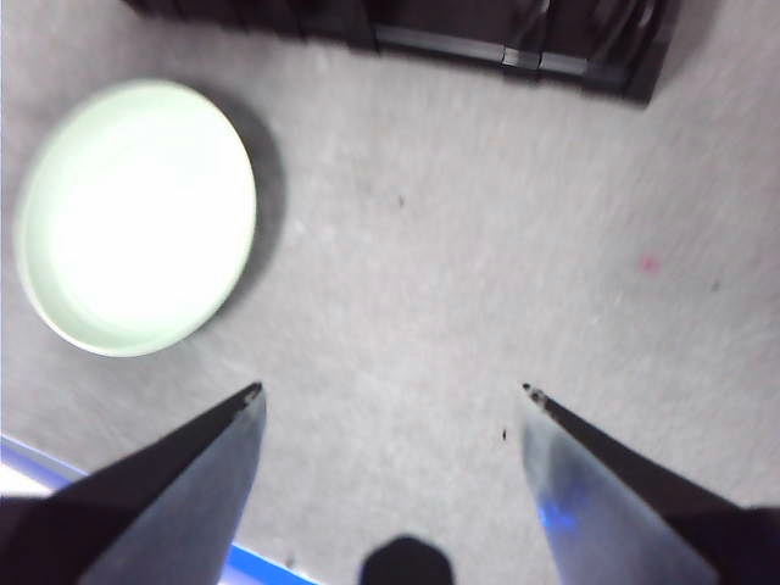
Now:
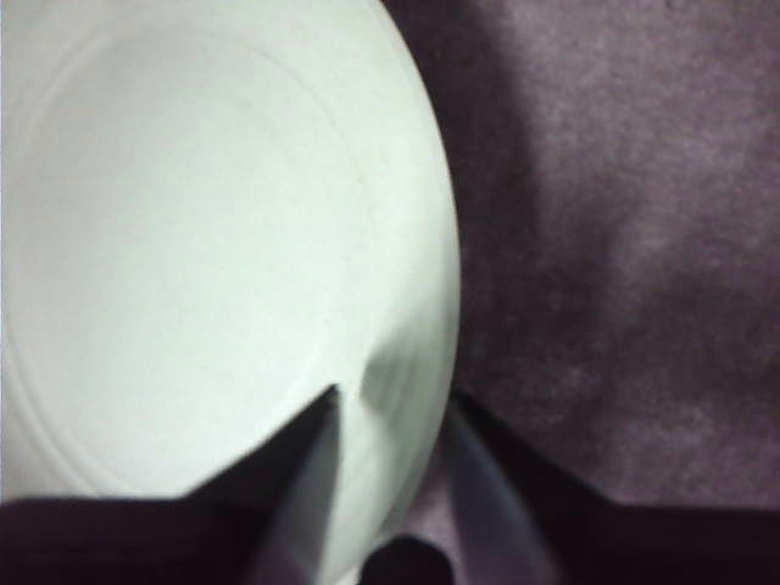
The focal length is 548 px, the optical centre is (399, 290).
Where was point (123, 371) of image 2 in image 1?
[132, 261]
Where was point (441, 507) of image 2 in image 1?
[261, 280]
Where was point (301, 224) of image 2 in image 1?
[206, 191]
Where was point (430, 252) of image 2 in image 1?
[248, 188]
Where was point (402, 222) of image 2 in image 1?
[239, 182]
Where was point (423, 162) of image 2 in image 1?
[243, 162]
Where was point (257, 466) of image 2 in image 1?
on the gripper
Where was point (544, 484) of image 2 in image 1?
on the gripper
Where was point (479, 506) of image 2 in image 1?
on the gripper
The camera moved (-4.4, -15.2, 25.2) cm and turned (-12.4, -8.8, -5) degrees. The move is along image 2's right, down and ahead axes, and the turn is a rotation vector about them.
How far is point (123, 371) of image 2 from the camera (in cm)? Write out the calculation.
In image 1: (132, 261)
Lens distortion: small
Without the rotation = (132, 261) rotated by (12.4, 8.8, 5) degrees = (230, 125)
Disparity in y = 125 − 371 = -246 px
Pixels from centre = 125 − 290 = -165 px
Depth = (focal length × move down − pixels from centre × move ahead) ÷ disparity = (548 × (-15.2) − (-165) × 25.2) ÷ (-246) = (-8329.6 − (-4158)) ÷ (-246) = -4171.6 ÷ (-246) = 17.0 cm
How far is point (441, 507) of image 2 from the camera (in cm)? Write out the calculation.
In image 1: (261, 280)
Lens distortion: small
Without the rotation = (261, 280) rotated by (12.4, 8.8, 5) degrees = (352, 152)
Disparity in y = 152 − 507 = -355 px
Pixels from centre = 152 − 290 = -138 px
Depth = (focal length × move down − pixels from centre × move ahead) ÷ disparity = (548 × (-15.2) − (-138) × 25.2) ÷ (-355) = (-8329.6 − (-3477.6)) ÷ (-355) = -4852 ÷ (-355) = 13.7 cm
